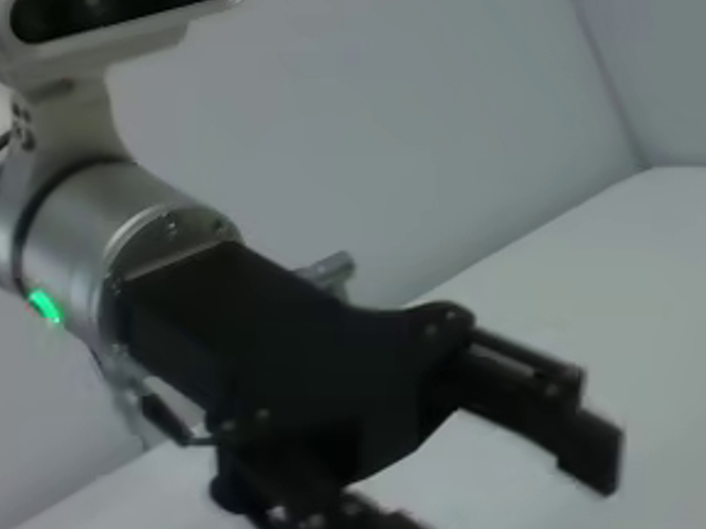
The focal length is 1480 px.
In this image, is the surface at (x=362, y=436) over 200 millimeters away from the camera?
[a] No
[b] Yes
b
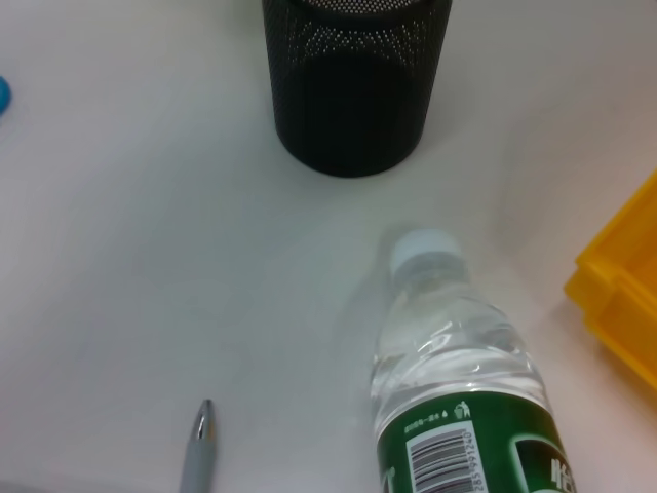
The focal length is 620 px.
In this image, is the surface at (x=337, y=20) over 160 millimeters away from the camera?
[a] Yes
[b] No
a
